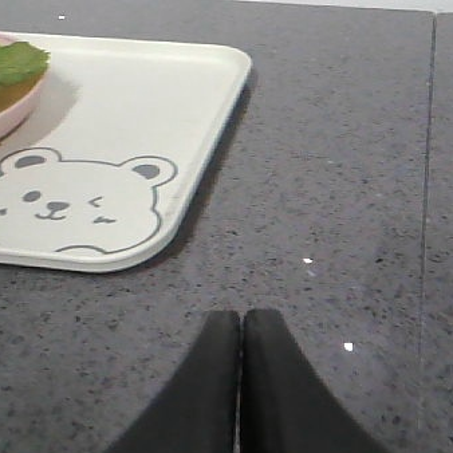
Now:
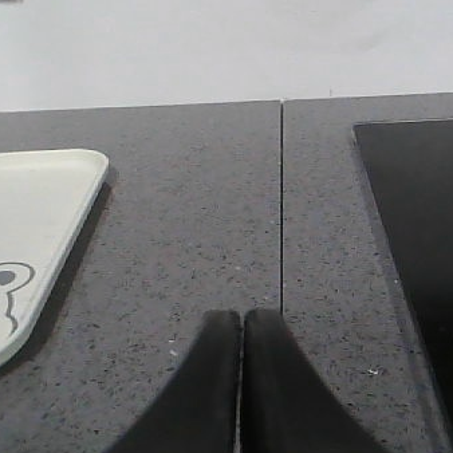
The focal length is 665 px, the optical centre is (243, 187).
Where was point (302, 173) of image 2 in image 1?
[452, 99]
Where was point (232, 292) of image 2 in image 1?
[372, 220]
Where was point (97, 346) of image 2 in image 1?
[236, 254]
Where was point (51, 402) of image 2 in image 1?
[193, 302]
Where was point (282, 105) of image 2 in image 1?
[435, 18]
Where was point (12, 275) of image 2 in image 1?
[157, 170]
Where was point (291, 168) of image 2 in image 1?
[441, 91]
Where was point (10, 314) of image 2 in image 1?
[155, 209]
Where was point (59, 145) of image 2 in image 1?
[200, 38]
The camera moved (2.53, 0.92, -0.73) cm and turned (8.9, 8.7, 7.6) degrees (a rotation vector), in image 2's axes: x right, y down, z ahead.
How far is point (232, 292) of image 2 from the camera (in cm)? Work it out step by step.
Same point in image 1: (372, 220)
Lens distortion: small
Corrected for the turn = (372, 220) rotated by (-8.9, -8.7, -7.6) degrees = (281, 313)
Disparity in x = 281 - 232 = 49 px
Pixels from centre = 281 - 243 = 38 px
Depth = (focal length * move right - pixels from centre * move ahead) / disparity = (665 * 2.53 - 38 * (-0.73)) / 49 = (1682.45 - (-27.74)) / 49 = 1710.19 / 49 = 34.9 cm
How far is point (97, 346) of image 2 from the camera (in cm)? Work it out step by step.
Same point in image 1: (236, 254)
Lens distortion: small
Corrected for the turn = (236, 254) rotated by (-8.9, -8.7, -7.6) degrees = (149, 370)
Disparity in x = 149 - 97 = 52 px
Pixels from centre = 149 - 243 = -94 px
Depth = (focal length * move right - pixels from centre * move ahead) / disparity = (665 * 2.53 - (-94) * (-0.73)) / 52 = (1682.45 - 68.62) / 52 = 1613.83 / 52 = 31.0 cm
